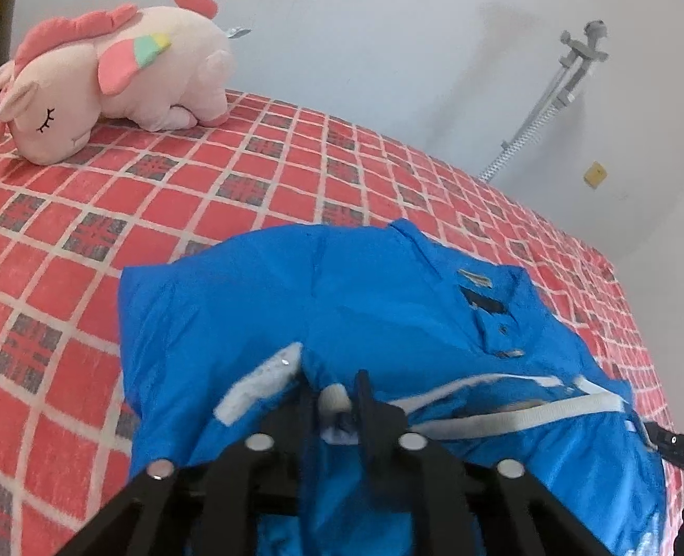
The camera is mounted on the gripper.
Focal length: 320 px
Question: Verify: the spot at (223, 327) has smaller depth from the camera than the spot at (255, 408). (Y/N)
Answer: N

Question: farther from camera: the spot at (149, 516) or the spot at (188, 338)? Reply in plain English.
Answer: The spot at (188, 338) is farther.

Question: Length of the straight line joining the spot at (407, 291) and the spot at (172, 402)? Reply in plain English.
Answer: That's roughly 17.7 cm.

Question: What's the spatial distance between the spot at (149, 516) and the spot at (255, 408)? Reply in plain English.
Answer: Roughly 6.6 cm in a straight line.

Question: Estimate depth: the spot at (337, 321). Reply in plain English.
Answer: The spot at (337, 321) sits about 17.8 cm away.

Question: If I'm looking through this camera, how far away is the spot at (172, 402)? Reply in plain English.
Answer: Somewhere near 10.1 cm.

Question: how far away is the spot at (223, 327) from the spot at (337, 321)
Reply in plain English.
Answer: 6.7 cm or so.

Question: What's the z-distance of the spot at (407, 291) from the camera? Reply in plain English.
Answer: It's about 23.3 cm away.

